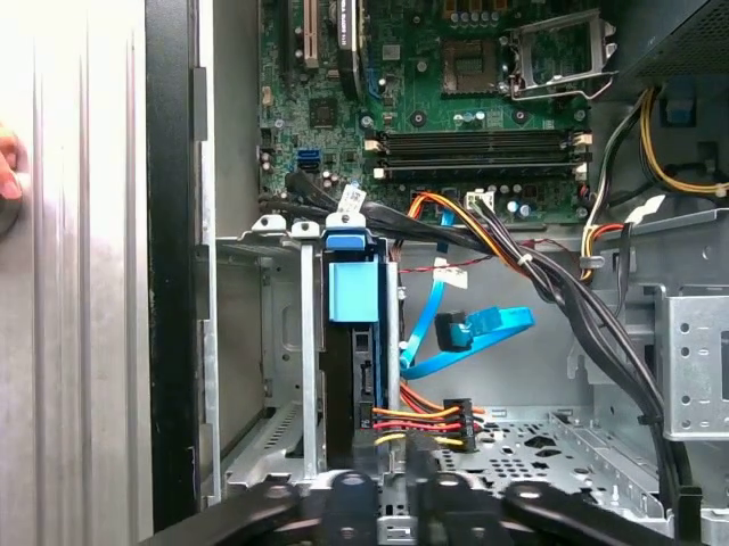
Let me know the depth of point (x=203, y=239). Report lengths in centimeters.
Point (x=203, y=239) sits about 19.0 centimeters away.
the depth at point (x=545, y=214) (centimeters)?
I'd estimate 33.1 centimeters.
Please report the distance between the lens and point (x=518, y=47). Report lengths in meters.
Close to 0.327 meters.
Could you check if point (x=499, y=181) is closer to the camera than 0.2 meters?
no
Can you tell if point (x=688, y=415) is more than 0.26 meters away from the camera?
no
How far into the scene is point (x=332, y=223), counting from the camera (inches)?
7.8 inches.
